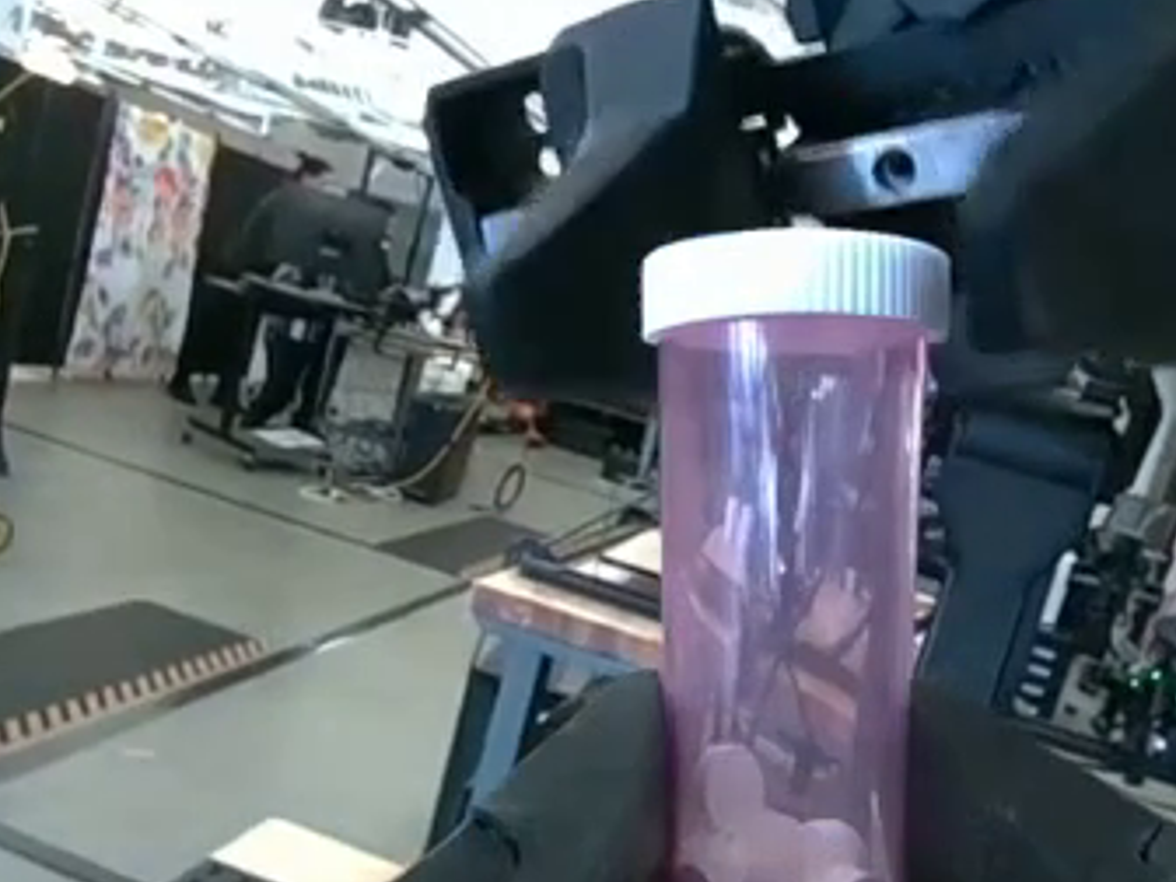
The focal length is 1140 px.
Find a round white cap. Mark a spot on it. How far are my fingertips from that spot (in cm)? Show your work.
Where the fingertips would meet: pixel (798, 733), depth ~ 11.0 cm
Round white cap: pixel (782, 267), depth ~ 9.1 cm
Ahead = object depth - fingertip depth = 9.1 - 11.0 = -1.9 cm
Right of the fingertips ~ -0.3 cm
Down from the fingertips ~ -4.0 cm
Distance = sqrt(ahead**2 + right**2 + down**2) = sqrt((-1.9)**2 + (-0.3)**2 + (-4.0)**2) = 4.4 cm
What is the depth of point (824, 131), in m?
0.175
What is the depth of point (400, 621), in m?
4.070
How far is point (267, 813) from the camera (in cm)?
253.7
